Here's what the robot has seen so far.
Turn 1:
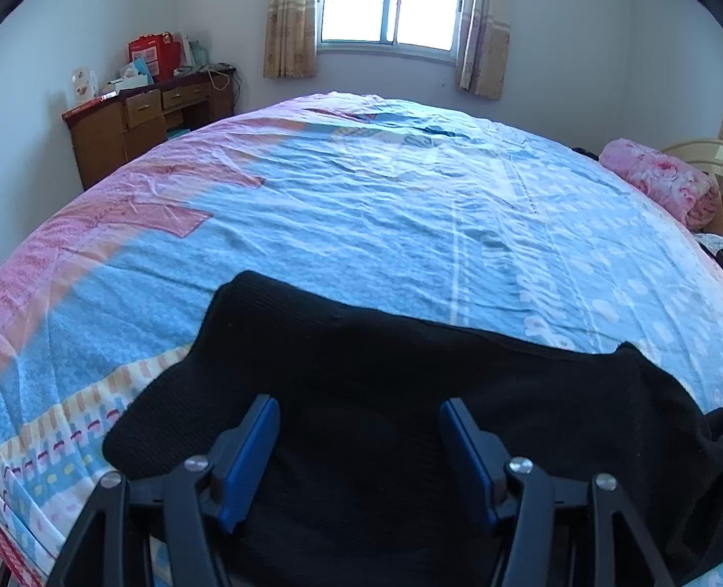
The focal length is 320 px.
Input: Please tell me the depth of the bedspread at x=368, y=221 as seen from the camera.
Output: Depth: 273 millimeters.
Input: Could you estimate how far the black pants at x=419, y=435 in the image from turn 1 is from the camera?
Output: Depth: 111 millimeters.
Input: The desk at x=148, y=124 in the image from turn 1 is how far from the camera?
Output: 1224 millimeters or so.
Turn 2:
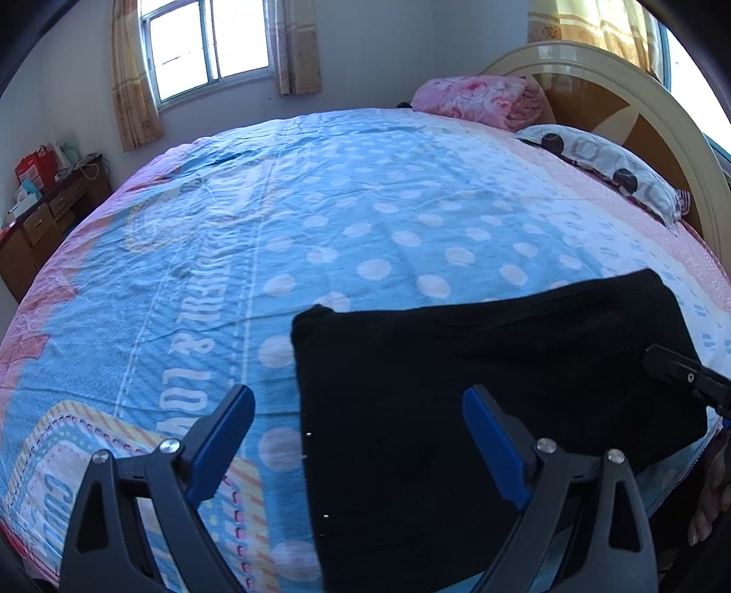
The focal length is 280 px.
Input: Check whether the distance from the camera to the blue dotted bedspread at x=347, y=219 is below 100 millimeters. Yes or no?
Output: No.
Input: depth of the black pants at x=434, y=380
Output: That's 151 millimeters.
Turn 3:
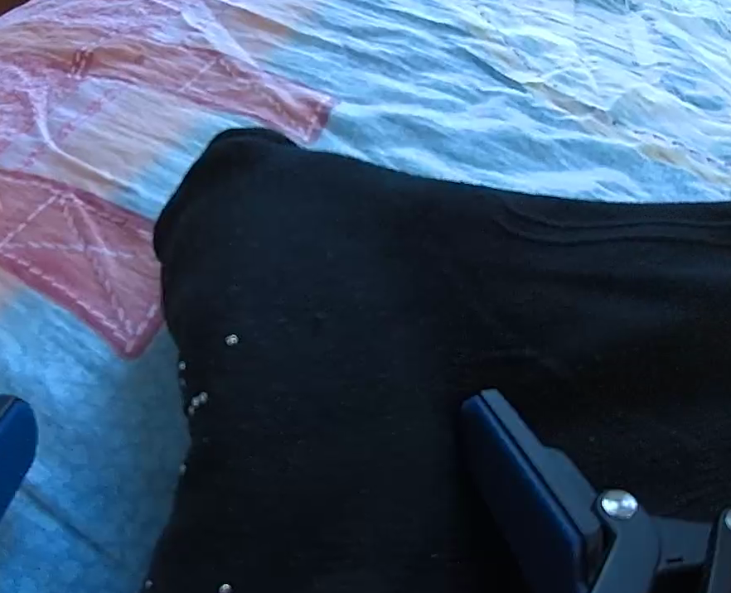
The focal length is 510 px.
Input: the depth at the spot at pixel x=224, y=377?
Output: That's 87 millimeters.
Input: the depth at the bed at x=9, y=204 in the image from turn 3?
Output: 153 millimeters.
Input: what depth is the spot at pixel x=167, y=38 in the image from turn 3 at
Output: Depth: 237 millimeters.
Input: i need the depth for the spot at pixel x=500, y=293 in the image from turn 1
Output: 215 millimeters from the camera.
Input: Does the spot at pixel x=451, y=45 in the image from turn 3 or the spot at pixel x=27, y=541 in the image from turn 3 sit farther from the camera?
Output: The spot at pixel x=451, y=45 in the image from turn 3 lies farther out.
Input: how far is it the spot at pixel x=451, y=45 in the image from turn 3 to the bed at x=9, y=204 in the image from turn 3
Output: It's about 250 millimeters.
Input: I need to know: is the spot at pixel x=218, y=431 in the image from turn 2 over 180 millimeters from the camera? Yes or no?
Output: No.
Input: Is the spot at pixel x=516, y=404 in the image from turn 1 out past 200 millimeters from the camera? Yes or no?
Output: No.
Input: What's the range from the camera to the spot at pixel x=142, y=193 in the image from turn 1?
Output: 275 millimeters.
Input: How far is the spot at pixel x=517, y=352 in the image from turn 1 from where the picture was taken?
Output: That's 147 millimeters.
